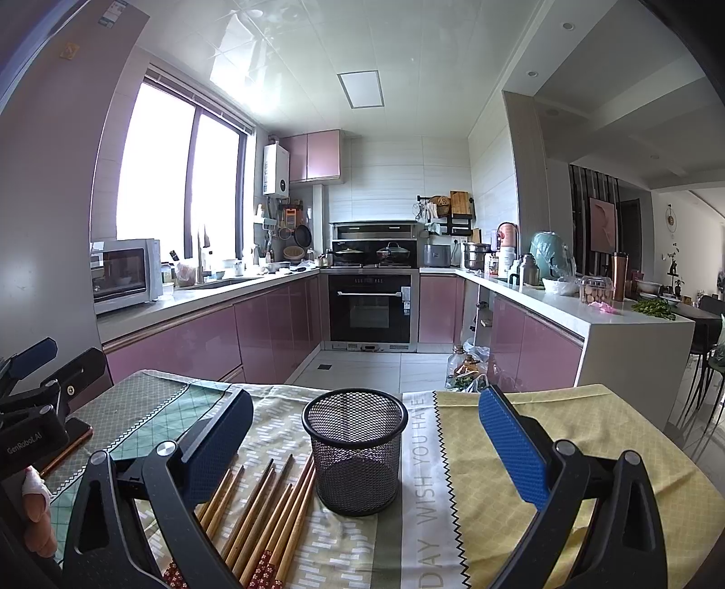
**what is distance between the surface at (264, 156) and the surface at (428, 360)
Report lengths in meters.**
2.51 meters

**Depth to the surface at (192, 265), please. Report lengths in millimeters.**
1455 millimeters

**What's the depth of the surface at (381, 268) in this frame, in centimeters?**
245 centimeters

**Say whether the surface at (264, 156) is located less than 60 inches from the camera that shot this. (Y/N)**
N

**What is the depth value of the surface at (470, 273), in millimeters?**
1867 millimeters

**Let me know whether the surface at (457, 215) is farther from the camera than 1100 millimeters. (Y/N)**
Y

